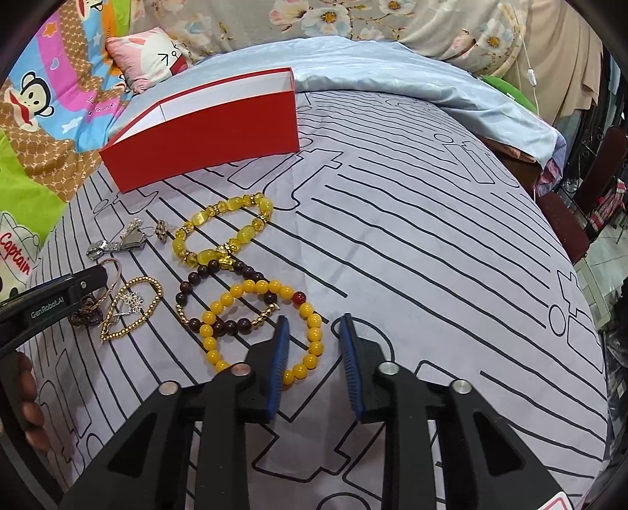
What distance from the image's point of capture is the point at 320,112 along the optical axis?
0.29 metres

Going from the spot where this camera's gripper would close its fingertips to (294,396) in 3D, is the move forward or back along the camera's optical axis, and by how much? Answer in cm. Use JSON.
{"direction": "back", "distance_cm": 2.3}

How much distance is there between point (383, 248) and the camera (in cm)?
15.4

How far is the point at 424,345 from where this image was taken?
0.12 meters

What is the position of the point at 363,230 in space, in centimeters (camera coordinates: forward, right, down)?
(16.3, 3.3, -2.3)

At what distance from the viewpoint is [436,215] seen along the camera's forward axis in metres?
0.17

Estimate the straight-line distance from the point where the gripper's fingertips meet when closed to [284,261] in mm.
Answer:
50

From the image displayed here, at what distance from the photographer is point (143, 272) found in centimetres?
15.4

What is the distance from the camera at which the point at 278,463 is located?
8.5 centimetres

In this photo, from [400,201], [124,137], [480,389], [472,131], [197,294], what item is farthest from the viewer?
[472,131]

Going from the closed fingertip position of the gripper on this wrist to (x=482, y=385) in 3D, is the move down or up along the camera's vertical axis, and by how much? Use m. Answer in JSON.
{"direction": "down", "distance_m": 0.030}

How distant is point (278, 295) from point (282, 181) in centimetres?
10.8

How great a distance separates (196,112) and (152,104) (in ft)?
0.69

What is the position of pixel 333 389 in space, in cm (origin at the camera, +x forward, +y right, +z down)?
(10.8, 0.9, 6.1)

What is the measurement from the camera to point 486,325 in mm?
117

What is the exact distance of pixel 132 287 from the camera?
147mm

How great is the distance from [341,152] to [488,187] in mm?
154

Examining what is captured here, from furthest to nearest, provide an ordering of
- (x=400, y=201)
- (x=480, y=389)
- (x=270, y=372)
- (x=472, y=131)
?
(x=472, y=131), (x=400, y=201), (x=480, y=389), (x=270, y=372)

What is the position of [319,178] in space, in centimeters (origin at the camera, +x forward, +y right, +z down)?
(19.9, 0.3, -7.3)

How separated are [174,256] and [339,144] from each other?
0.19 metres

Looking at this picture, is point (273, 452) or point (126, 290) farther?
point (126, 290)

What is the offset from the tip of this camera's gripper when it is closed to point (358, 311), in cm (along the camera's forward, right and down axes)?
(0.2, 2.3, -1.1)

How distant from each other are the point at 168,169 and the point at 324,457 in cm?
28.2

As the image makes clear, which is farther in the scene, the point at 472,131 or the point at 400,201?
the point at 472,131

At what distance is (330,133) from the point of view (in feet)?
0.82

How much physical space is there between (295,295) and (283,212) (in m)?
0.07

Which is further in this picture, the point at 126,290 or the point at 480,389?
the point at 126,290
